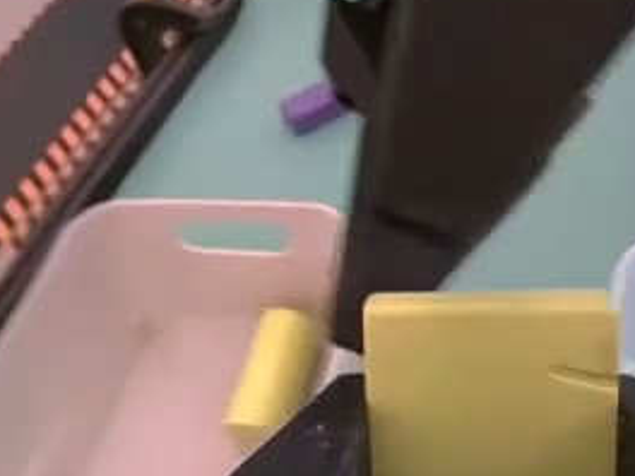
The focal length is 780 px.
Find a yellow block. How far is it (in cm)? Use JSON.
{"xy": [491, 409], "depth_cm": 9.3}
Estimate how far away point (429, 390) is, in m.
0.093
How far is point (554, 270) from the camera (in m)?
0.386
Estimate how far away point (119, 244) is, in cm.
36.6
